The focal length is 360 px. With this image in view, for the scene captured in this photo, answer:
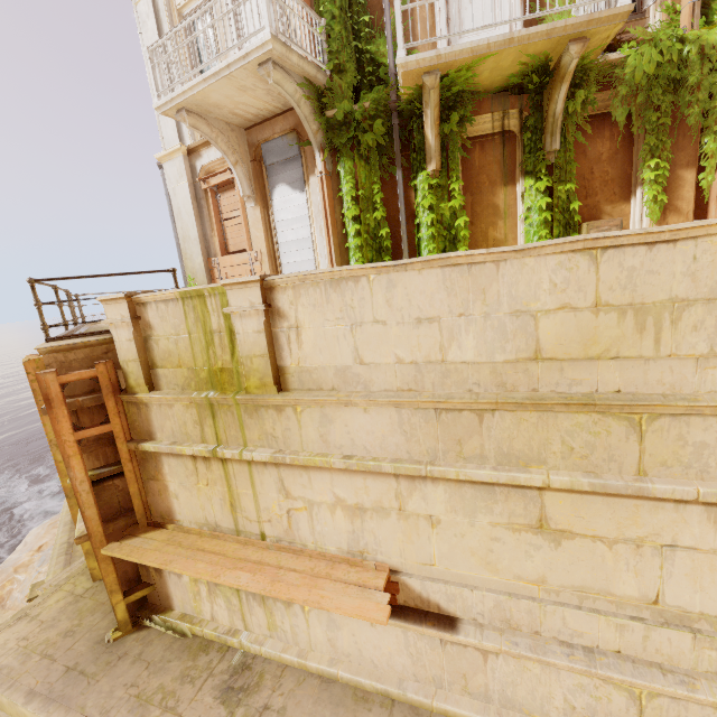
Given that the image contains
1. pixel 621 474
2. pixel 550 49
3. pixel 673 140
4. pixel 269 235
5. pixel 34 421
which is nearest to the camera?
pixel 621 474

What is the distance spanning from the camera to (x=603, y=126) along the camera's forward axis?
739 centimetres

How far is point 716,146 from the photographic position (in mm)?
6625

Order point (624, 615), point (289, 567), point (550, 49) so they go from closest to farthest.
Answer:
point (624, 615), point (289, 567), point (550, 49)

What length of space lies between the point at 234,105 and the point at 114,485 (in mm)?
8212

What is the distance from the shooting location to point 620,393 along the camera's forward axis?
137 inches

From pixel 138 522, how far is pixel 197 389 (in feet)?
9.20

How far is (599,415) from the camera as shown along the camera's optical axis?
3492mm

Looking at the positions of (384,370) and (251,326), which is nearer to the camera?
(384,370)

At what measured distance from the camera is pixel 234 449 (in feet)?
16.9

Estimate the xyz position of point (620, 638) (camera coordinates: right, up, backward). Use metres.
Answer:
(2.83, -3.02, -3.88)

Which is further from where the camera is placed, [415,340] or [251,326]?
[251,326]

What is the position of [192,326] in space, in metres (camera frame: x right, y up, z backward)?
(-2.40, 0.46, -5.17)

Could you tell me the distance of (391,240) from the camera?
864cm

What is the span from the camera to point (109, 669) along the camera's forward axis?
5668 millimetres

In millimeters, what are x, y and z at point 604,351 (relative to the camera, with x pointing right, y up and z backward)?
(2365, 70, -3447)

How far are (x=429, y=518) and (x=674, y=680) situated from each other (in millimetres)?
2783

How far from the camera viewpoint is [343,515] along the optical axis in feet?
16.0

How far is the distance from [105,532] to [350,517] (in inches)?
170

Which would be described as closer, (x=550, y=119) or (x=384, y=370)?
(x=384, y=370)

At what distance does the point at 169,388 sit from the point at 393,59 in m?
8.05

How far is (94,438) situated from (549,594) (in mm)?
6970

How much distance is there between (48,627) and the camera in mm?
6547
